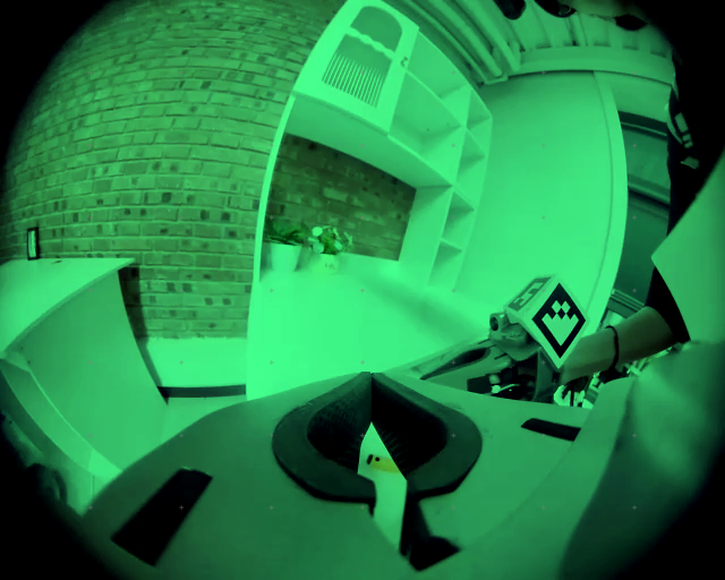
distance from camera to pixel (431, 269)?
79.0 cm
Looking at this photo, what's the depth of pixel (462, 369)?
15.4 cm
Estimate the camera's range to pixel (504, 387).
12.5 cm
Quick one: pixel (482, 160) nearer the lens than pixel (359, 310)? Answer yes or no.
no
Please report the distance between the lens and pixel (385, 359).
25.8 cm
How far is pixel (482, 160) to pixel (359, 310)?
111.1 cm
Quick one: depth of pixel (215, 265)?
56.1 cm
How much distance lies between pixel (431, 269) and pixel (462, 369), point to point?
69.3 cm
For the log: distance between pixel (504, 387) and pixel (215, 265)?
88.5 cm
